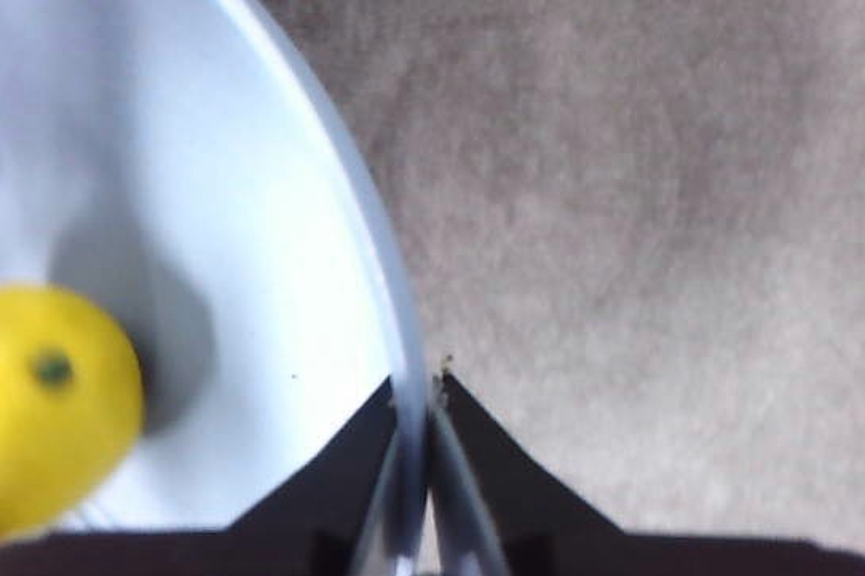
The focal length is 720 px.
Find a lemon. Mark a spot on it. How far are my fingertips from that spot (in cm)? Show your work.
Where the fingertips would meet: at (419, 391), depth ≈ 13.4 cm
Lemon: at (18, 374), depth ≈ 16.5 cm
Forward = object depth - fingertip depth = 16.5 - 13.4 = 3.1 cm
Right of the fingertips ≈ -9.1 cm
Down from the fingertips ≈ 0.2 cm
Distance = √(forward² + right² + down²) = √(3.1² + (-9.1)² + 0.2²) = 9.6 cm
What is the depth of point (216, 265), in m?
0.170
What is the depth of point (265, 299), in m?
0.163
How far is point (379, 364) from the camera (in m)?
0.143
